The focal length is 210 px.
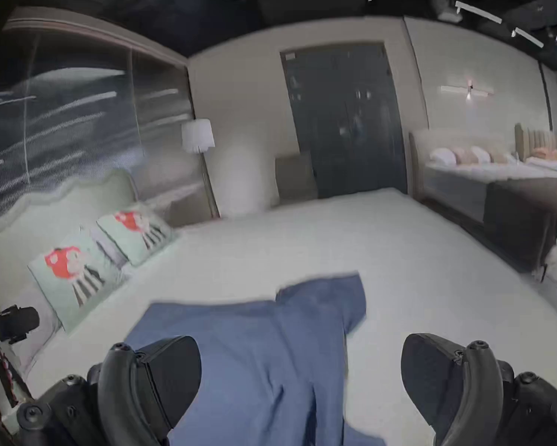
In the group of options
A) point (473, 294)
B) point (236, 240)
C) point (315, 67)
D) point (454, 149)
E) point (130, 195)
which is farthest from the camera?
point (315, 67)

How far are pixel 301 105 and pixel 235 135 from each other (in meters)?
0.969

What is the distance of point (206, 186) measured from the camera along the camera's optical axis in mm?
2909

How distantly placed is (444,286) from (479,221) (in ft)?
5.185

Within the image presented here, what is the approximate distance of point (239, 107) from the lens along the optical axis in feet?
8.682

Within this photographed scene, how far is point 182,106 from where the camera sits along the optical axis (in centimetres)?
251.3

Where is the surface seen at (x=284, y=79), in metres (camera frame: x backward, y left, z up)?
(-2.449, -0.021, 1.936)

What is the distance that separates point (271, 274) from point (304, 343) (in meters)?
0.295

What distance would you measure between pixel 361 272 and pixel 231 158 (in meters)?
2.716

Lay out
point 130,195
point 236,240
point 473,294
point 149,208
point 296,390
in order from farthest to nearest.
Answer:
1. point 130,195
2. point 149,208
3. point 236,240
4. point 473,294
5. point 296,390

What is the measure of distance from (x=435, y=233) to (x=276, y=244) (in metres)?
0.592

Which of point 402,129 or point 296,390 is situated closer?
point 296,390

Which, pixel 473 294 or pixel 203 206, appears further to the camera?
pixel 203 206

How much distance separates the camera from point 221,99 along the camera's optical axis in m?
2.637

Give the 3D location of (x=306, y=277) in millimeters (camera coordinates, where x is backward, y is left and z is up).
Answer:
(-555, -74, -147)

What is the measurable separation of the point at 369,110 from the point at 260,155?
160.6 centimetres

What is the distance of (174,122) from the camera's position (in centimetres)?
234.3

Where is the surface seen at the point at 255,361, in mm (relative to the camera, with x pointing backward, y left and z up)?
(-325, 48, -244)

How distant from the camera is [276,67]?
240.5cm

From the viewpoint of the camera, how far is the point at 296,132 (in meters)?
2.662

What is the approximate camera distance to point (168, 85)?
2.196 metres

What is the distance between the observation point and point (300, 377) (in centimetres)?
27.0
